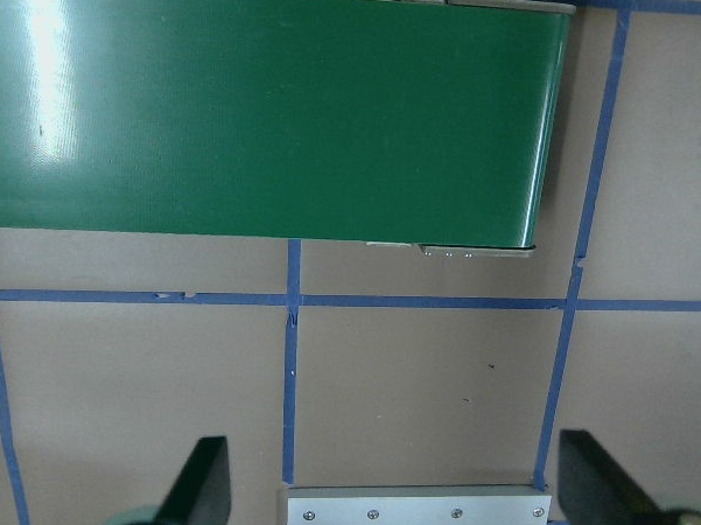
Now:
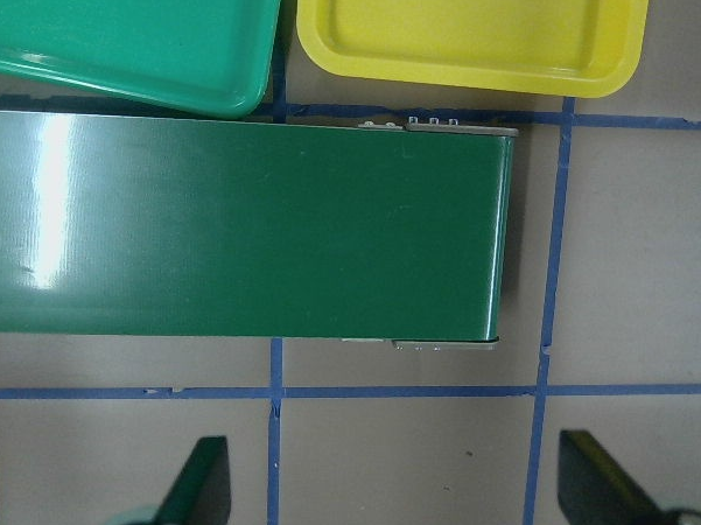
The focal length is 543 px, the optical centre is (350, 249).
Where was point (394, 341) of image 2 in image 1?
[423, 246]
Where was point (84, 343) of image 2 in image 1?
[90, 244]
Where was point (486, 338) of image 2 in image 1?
[522, 245]
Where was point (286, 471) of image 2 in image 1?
[302, 379]
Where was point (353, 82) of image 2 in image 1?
out of view
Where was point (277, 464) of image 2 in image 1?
[293, 372]
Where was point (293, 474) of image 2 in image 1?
[309, 382]
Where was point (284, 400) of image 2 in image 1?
[301, 308]
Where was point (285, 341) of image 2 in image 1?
[303, 244]
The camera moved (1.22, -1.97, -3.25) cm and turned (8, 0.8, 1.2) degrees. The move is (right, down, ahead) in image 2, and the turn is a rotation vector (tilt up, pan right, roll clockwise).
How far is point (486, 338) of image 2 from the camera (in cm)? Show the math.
In image 1: (522, 245)
Lens distortion: small
Without the rotation = (522, 245) rotated by (-8, -0.8, -1.2) degrees = (516, 318)
Parallax in x = 516 - 486 = 30 px
Pixels from centre = 516 - 350 = 166 px
Depth = (focal length · move right - pixels from centre · move ahead) / parallax = (543 · 1.22 - 166 · (-3.25)) / 30 = (662.46 - (-539.5)) / 30 = 1201.96 / 30 = 40.1 cm
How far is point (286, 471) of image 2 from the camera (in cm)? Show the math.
In image 1: (302, 379)
Lens distortion: small
Without the rotation = (302, 379) rotated by (-8, -0.8, -1.2) degrees = (296, 464)
Parallax in x = 296 - 286 = 10 px
Pixels from centre = 296 - 350 = -54 px
Depth = (focal length · move right - pixels from centre · move ahead) / parallax = (543 · 1.22 - (-54) · (-3.25)) / 10 = (662.46 - 175.5) / 10 = 486.96 / 10 = 48.7 cm
